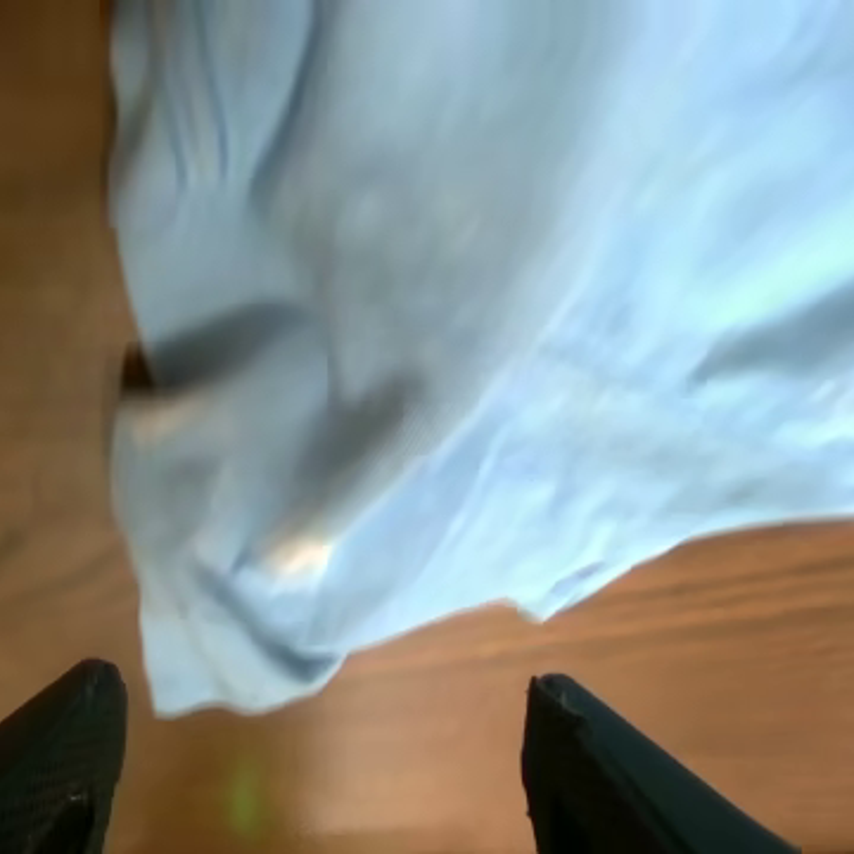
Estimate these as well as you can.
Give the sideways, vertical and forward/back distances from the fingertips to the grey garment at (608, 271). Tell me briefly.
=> 5.9 centimeters right, 3.1 centimeters up and 9.0 centimeters forward.
